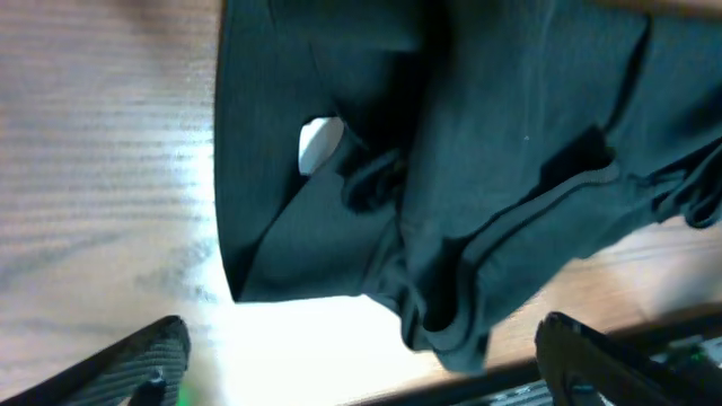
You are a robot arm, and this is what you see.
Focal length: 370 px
**Question:** How far does the small white tag at (319,143) lie from the point of view of this shot in metres? Round it.
**Answer:** 0.18

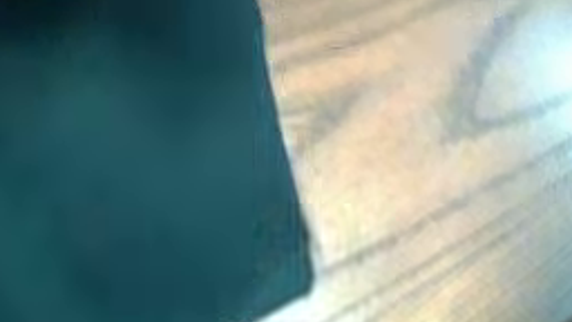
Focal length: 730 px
**Question:** How far does the surface at (119,235) lie from the point of view of this shot in metres? Round it.
**Answer:** 0.21

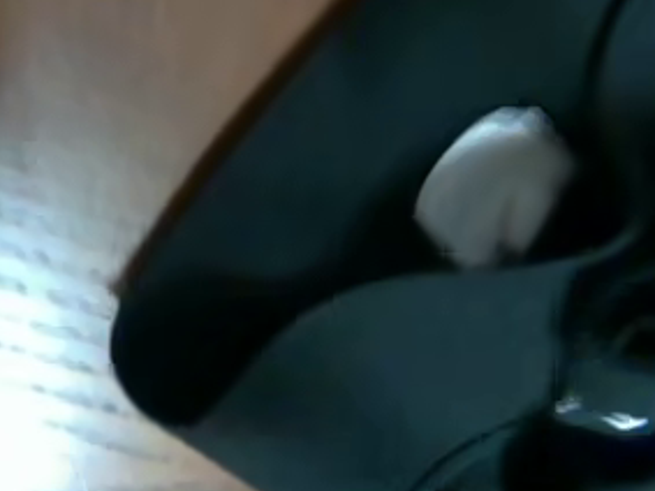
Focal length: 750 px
**Question:** How far does the clothes at (602,378) lie from the point of view of this shot in metres? Round it.
**Answer:** 0.19

